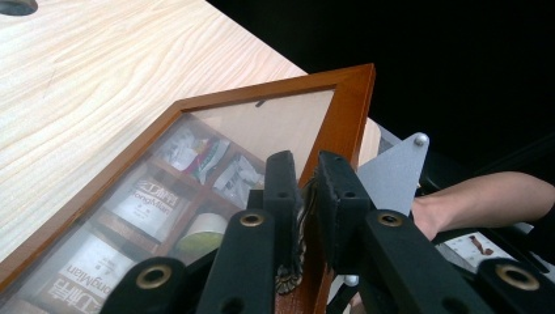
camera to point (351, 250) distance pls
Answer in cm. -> Point (351, 250) sits about 8.1 cm away.
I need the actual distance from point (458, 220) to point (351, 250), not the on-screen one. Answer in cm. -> Straight line: 28.0 cm.
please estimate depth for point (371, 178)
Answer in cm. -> 15.9 cm from the camera.
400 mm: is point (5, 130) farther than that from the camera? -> no
